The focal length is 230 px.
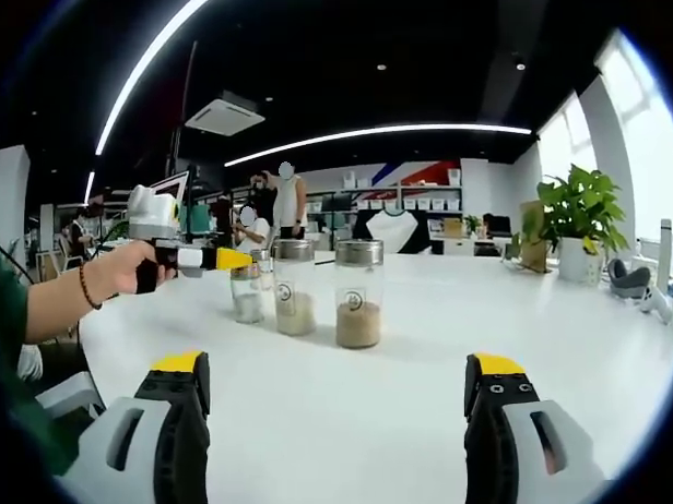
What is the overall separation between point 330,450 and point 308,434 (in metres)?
0.02

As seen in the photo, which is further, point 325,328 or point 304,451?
point 325,328

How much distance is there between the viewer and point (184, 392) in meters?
0.07

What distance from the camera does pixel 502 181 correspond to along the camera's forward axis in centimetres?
381.1

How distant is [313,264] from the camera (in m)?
0.29

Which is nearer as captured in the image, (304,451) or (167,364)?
(167,364)

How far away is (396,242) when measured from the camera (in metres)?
1.34

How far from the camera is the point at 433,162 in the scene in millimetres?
4398

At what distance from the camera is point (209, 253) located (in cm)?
26.1

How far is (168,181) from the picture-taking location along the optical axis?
2.404 feet

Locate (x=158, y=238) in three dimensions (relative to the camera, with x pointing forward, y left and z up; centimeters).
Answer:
(23.4, 22.7, 1.8)

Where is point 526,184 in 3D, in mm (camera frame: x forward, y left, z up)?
(3188, -3584, 1283)

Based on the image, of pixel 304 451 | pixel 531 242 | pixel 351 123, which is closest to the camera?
pixel 304 451

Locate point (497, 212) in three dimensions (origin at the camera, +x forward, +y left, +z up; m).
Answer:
(3.906, -3.304, 0.826)

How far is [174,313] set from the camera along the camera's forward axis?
1.067ft

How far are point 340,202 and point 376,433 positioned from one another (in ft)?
13.37

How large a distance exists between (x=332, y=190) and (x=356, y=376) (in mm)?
5241

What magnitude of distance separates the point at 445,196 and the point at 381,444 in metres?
4.97

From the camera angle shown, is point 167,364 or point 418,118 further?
point 418,118

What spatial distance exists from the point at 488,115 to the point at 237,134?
4.18m

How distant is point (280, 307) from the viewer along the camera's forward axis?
28.4 centimetres

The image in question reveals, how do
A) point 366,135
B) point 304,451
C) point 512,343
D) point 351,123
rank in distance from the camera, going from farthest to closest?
1. point 366,135
2. point 351,123
3. point 512,343
4. point 304,451

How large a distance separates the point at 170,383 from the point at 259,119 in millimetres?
3516
